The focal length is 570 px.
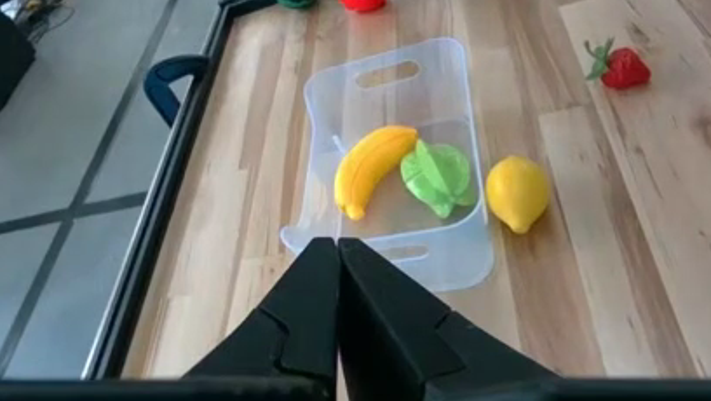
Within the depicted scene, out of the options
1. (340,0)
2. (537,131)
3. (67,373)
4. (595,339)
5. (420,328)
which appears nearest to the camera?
(420,328)

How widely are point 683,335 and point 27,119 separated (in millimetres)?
3316

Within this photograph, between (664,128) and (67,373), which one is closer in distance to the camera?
(664,128)

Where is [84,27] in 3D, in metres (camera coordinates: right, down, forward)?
(-1.812, -1.158, 3.530)

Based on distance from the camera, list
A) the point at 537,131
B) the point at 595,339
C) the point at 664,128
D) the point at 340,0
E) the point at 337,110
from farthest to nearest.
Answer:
the point at 340,0 → the point at 337,110 → the point at 537,131 → the point at 664,128 → the point at 595,339

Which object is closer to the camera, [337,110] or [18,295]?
[337,110]

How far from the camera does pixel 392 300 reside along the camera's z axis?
79 millimetres

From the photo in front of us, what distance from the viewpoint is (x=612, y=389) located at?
3.8cm

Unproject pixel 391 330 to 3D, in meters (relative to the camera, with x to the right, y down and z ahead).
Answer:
(0.004, 0.016, 0.071)

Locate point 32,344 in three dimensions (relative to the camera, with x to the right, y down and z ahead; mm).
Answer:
(-1074, 479, 1786)

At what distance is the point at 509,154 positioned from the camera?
473 mm

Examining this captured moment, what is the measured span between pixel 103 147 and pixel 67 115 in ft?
1.749

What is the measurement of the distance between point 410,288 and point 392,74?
53.6 cm

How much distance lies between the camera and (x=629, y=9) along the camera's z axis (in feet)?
1.750

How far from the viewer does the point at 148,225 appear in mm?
553

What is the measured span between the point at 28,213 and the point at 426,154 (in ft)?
7.777

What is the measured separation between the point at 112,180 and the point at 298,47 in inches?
72.04

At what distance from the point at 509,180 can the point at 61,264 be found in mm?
2010

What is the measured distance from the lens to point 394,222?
18.38 inches

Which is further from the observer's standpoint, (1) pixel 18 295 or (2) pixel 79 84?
(2) pixel 79 84

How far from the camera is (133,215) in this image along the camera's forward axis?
6.783ft

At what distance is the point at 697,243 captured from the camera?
1.223 feet

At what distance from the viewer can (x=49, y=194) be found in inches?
92.55
